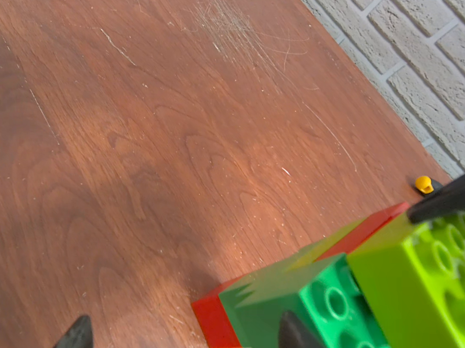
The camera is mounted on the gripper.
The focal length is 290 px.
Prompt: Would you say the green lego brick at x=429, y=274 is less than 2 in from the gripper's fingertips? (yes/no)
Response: No

